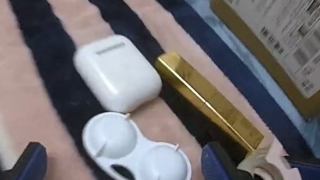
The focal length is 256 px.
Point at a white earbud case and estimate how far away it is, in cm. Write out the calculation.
Location: (117, 76)
Endpoints: (94, 41), (141, 105)
Apparent size = sqrt((141 - 94)^2 + (105 - 41)^2) = 79 px
Physical size ≈ 5.1 cm
Depth = focal length * physical size / apparent size = 256 * 5.1 / 79 = 16.5 cm
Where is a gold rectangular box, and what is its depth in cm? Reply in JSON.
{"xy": [209, 103], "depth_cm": 15.3}
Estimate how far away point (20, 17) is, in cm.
18.3
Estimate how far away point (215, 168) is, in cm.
10.0
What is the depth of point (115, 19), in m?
0.20
